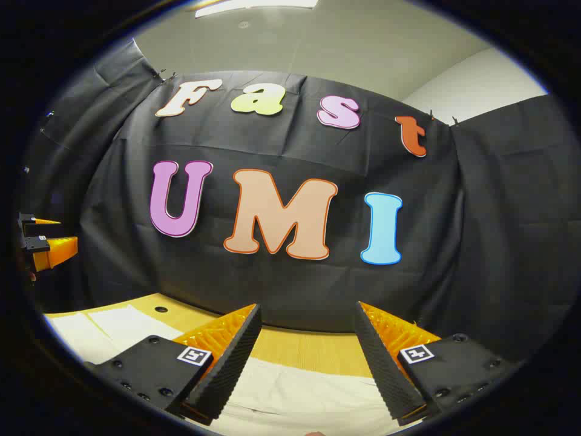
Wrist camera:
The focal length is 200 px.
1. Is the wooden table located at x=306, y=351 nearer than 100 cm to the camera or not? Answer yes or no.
yes
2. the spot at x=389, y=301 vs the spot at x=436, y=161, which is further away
The spot at x=436, y=161 is further.
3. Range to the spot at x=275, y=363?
Around 37.6 cm.
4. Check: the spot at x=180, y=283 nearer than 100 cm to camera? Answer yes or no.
yes
